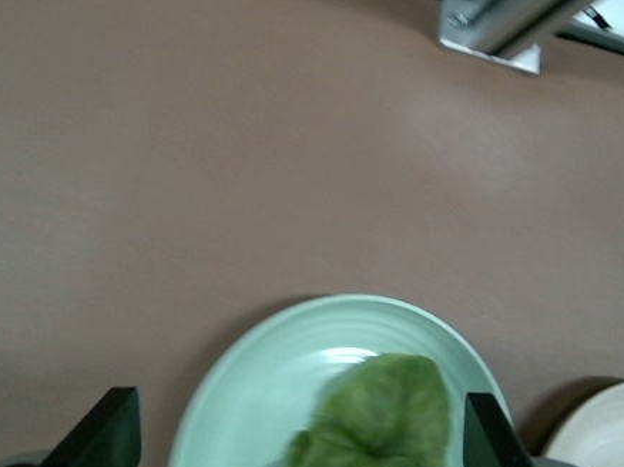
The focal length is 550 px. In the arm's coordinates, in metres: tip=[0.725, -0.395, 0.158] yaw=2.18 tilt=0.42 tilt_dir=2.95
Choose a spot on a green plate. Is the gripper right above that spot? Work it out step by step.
Green plate: pixel (262, 389)
Where the gripper would land: (239, 376)
Offset right in the picture ≈ 0.014 m
Offset up in the picture ≈ -0.008 m
Picture right, in the arm's axes = (cos(yaw), sin(yaw)) = (cos(2.18), sin(2.18)) = (-0.572, 0.820)
Picture up, in the arm's axes = (-sin(yaw), cos(yaw)) = (-0.820, -0.572)
Move = offset right × picture right + offset up × picture up = 0.014 × (-0.572, 0.820) + (-0.008) × (-0.820, -0.572) = (-0.001, 0.016) m
Target = tip + move = (0.725, -0.395) + (-0.001, 0.016) = (0.724, -0.379) m
Length of the move = √((-0.001)² + 0.016²) = 0.016 m
Lined up (within 0.02 m)? 0.016 < 0.02, so yes
